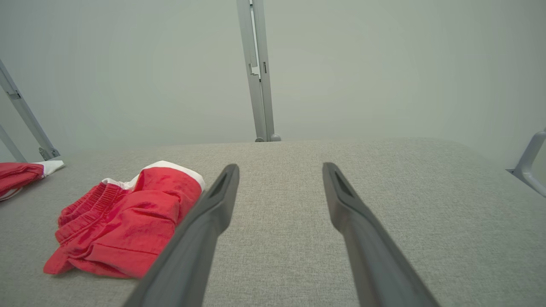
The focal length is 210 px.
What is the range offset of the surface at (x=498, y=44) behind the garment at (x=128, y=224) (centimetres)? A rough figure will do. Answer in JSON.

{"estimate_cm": 34}

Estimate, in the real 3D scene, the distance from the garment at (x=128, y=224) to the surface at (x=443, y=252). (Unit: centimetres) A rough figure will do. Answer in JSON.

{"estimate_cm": 34}

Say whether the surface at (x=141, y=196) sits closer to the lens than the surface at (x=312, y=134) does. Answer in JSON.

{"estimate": true}

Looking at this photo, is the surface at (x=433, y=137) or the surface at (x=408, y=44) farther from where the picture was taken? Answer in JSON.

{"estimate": "surface at (x=433, y=137)"}

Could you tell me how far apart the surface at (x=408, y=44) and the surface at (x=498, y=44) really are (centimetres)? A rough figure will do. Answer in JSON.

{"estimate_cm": 26}

